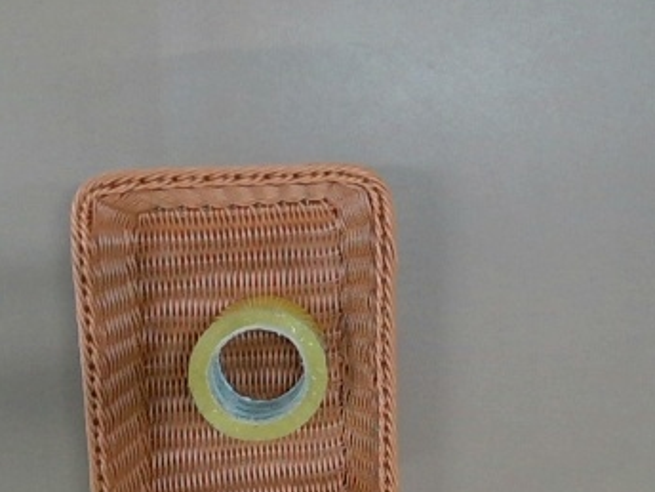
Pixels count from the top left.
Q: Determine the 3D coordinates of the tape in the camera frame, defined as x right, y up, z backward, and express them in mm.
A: (-68, -134, -603)
